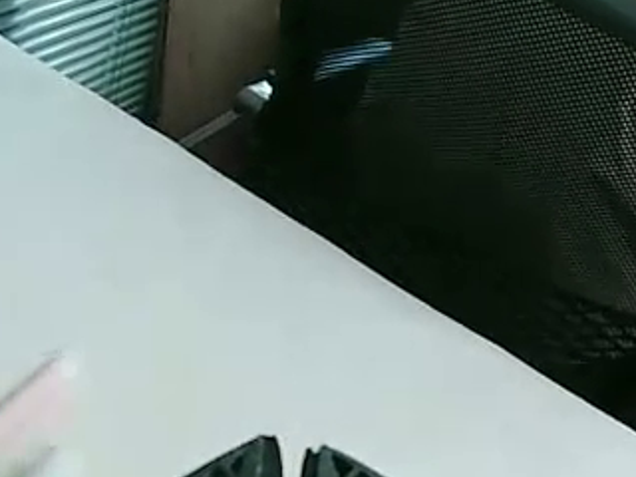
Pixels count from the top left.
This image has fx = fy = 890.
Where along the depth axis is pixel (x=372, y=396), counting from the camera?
Around 16.5 inches.
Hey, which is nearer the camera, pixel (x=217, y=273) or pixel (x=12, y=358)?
Pixel (x=12, y=358) is closest.
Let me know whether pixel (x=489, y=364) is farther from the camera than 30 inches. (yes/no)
No
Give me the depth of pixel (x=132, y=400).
Around 14.8 inches.
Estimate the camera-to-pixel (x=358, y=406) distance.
Estimated at 16.2 inches.
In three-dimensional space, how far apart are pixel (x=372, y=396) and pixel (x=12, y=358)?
Looks like 6.4 inches.
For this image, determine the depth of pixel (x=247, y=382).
It's about 15.8 inches away.
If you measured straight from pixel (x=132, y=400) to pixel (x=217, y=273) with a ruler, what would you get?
My estimate is 3.5 inches.
